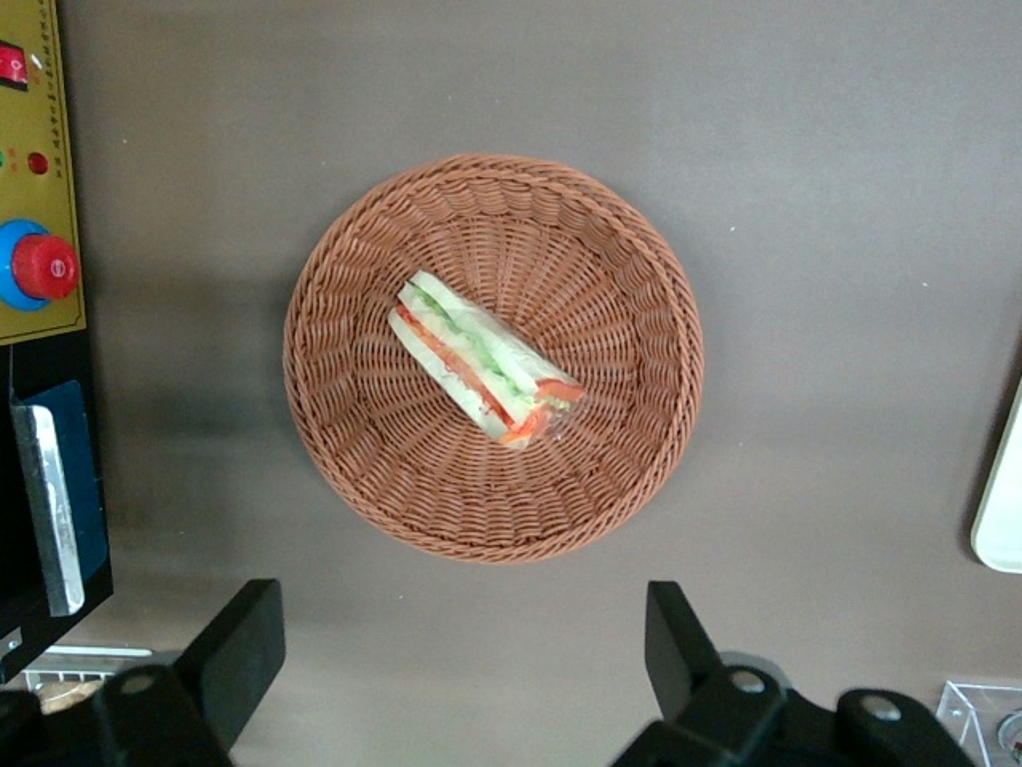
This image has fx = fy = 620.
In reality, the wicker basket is 29.1 cm wide.
